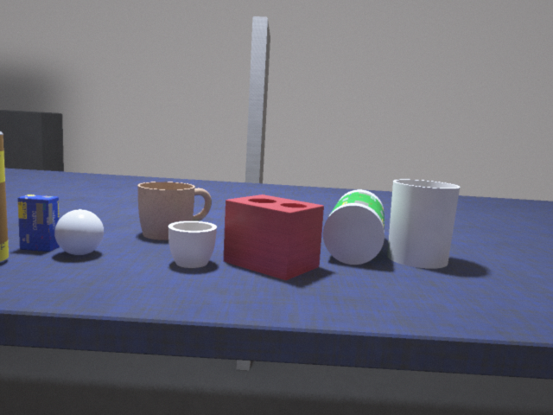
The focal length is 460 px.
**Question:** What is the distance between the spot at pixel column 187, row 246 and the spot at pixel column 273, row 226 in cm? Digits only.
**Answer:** 9.2

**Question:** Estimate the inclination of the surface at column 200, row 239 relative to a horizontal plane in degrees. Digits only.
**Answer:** 88

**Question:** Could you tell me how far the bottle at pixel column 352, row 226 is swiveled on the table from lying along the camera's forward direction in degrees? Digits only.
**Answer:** 13

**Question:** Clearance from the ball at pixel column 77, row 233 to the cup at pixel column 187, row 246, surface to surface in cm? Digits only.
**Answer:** 7.6

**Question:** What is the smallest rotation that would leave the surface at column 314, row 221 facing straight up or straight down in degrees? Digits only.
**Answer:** 90

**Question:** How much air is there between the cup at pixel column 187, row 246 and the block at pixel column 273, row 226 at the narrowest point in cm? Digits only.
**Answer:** 1.0

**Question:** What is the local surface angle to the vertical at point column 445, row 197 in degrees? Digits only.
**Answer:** 2

